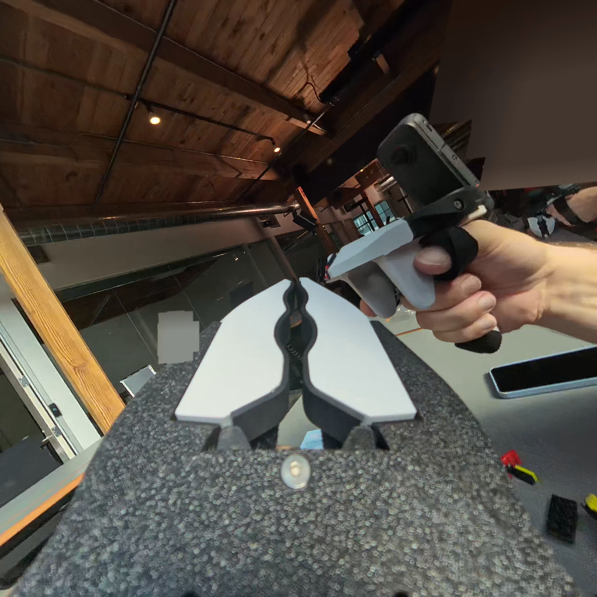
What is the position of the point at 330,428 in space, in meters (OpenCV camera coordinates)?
(0.009, 0.037, 0.072)

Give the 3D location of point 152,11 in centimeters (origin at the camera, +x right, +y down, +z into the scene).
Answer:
(-115.0, -225.8, 197.0)

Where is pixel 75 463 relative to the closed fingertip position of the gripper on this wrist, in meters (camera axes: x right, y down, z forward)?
(-1.285, 0.959, 1.299)

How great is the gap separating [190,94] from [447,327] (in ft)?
12.20

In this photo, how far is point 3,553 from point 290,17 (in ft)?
14.20

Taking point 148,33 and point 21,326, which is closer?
point 148,33

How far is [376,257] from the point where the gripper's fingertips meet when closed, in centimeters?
4.9

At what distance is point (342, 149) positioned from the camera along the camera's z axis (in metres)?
4.88

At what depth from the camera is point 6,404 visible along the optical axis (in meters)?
2.79

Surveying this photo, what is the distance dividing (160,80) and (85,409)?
362.3cm

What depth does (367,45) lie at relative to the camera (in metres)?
2.92

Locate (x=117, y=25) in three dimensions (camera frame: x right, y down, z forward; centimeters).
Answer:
(-131.7, -198.2, 182.2)

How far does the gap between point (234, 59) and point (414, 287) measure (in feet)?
12.07

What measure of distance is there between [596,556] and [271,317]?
32.0 centimetres

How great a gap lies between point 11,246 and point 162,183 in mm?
2511

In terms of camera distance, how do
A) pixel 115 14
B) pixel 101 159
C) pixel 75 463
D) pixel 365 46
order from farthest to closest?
pixel 365 46 > pixel 101 159 > pixel 115 14 > pixel 75 463

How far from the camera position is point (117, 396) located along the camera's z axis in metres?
2.01

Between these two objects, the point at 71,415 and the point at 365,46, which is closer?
the point at 71,415

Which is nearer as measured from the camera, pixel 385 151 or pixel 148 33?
pixel 385 151

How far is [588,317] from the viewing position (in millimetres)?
177

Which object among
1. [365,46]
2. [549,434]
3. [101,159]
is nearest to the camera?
[549,434]

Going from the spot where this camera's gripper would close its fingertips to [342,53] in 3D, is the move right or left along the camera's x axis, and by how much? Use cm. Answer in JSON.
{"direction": "right", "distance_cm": 59.3}

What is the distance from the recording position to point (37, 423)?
285.3 centimetres

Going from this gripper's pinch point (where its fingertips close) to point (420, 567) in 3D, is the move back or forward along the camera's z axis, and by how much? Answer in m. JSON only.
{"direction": "back", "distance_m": 0.106}

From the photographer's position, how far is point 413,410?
0.07 metres

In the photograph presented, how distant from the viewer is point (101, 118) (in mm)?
2560

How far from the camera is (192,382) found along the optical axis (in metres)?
0.07
